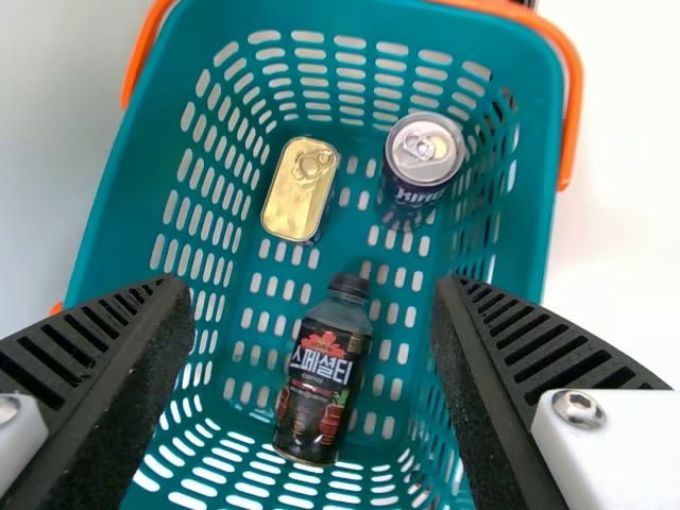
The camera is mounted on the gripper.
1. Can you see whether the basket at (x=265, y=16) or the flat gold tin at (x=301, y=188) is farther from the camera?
flat gold tin
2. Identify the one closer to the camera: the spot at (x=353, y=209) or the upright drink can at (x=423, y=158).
upright drink can at (x=423, y=158)
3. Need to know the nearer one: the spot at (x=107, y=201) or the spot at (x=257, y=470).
spot at (x=107, y=201)
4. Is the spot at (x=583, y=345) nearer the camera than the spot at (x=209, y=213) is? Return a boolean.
True
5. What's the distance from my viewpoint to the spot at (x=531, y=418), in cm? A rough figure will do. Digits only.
7
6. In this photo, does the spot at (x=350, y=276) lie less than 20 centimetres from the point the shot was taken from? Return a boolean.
False
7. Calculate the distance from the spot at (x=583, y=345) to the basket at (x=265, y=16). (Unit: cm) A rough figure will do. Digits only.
32
